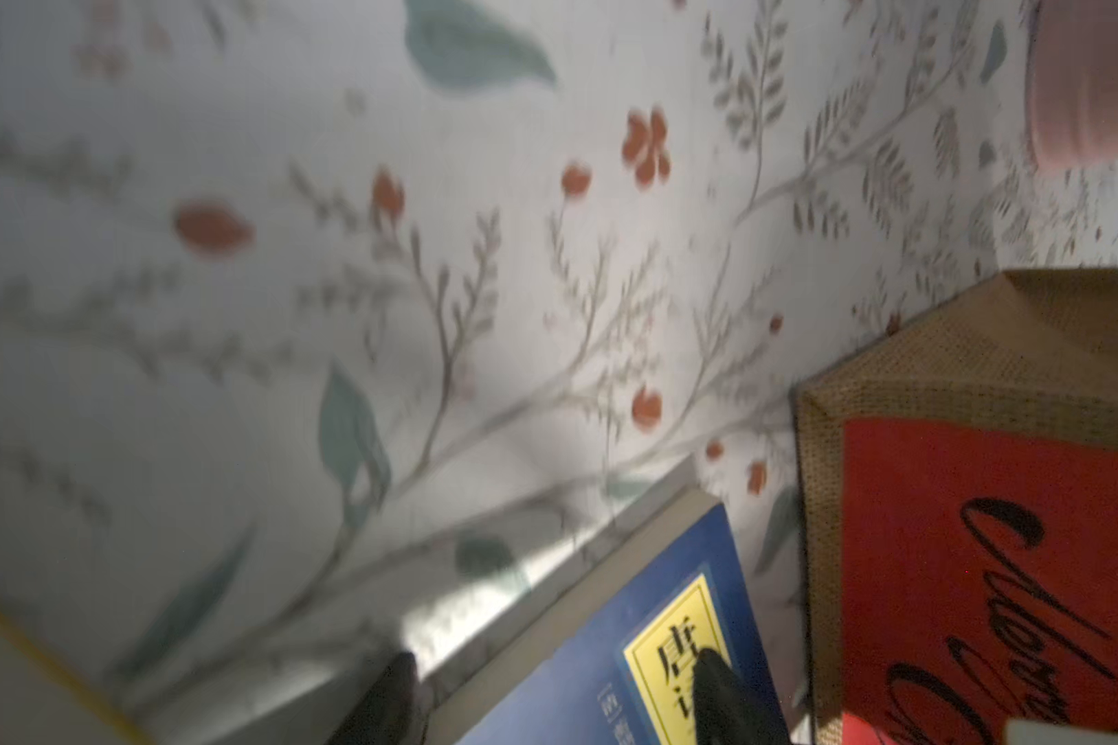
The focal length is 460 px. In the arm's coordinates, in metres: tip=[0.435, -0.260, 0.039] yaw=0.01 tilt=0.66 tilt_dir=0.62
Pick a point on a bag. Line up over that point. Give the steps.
Bag: at (1009, 441)
Spot straight below the gripper: (526, 645)
Offset right in the picture ≈ 0.121 m
Offset up in the picture ≈ 0.039 m
Picture right, in the arm's axes = (cos(yaw), sin(yaw)) = (cos(0.01), sin(0.01)) = (1.000, 0.010)
Picture up, in the arm's axes = (-sin(yaw), cos(yaw)) = (-0.010, 1.000)
Move = offset right × picture right + offset up × picture up = 0.121 × (1.000, 0.010) + 0.039 × (-0.010, 1.000) = (0.121, 0.040) m
Target = tip + move = (0.435, -0.260) + (0.121, 0.040) = (0.556, -0.220) m
Distance to move = √(0.121² + 0.040²) = 0.127 m
Already lined up (within 0.02 m)? 0.127 ≥ 0.02, so no
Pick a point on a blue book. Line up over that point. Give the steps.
Blue book: at (560, 739)
Spot straight below the gripper: (526, 645)
Offset right in the picture ≈ 0.008 m
Offset up in the picture ≈ -0.024 m
Picture right, in the arm's axes = (cos(yaw), sin(yaw)) = (cos(0.01), sin(0.01)) = (1.000, 0.010)
Picture up, in the arm's axes = (-sin(yaw), cos(yaw)) = (-0.010, 1.000)
Move = offset right × picture right + offset up × picture up = 0.008 × (1.000, 0.010) + (-0.024) × (-0.010, 1.000) = (0.008, -0.024) m
Target = tip + move = (0.435, -0.260) + (0.008, -0.024) = (0.443, -0.284) m
Distance to move = √(0.008² + (-0.024)²) = 0.025 m
Already lined up (within 0.02 m)? 0.025 ≥ 0.02, so no
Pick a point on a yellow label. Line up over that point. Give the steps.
Yellow label: at (684, 630)
Spot straight below the gripper: (526, 645)
Offset right in the picture ≈ 0.047 m
Offset up in the picture ≈ -0.009 m, ignoring height (the point only appears above the landing spot because of the viewpoint)
Picture right, in the arm's axes = (cos(yaw), sin(yaw)) = (cos(0.01), sin(0.01)) = (1.000, 0.010)
Picture up, in the arm's axes = (-sin(yaw), cos(yaw)) = (-0.010, 1.000)
Move = offset right × picture right + offset up × picture up = 0.047 × (1.000, 0.010) + (-0.009) × (-0.010, 1.000) = (0.047, -0.009) m
Target = tip + move = (0.435, -0.260) + (0.047, -0.009) = (0.482, -0.269) m
Distance to move = √(0.047² + (-0.009)²) = 0.048 m
Already lined up (within 0.02 m)? 0.048 ≥ 0.02, so no
